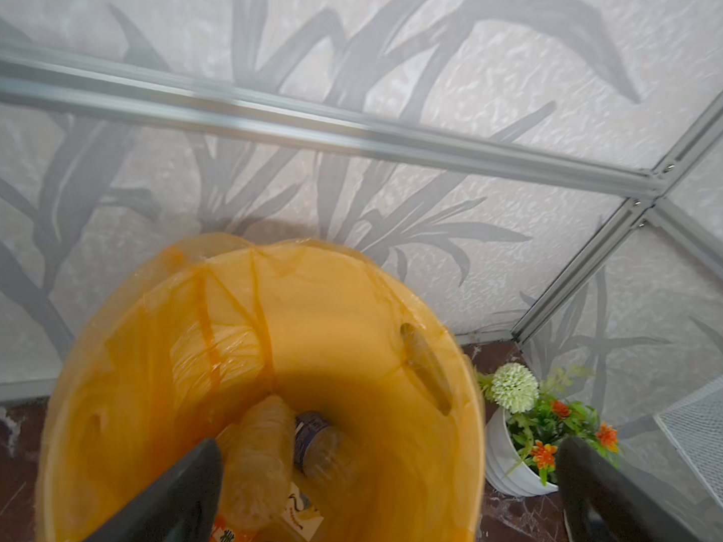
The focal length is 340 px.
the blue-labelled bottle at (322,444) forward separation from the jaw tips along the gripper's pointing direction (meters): 0.22
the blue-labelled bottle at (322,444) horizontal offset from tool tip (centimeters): left by 8
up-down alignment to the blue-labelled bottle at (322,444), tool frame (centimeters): down by 28
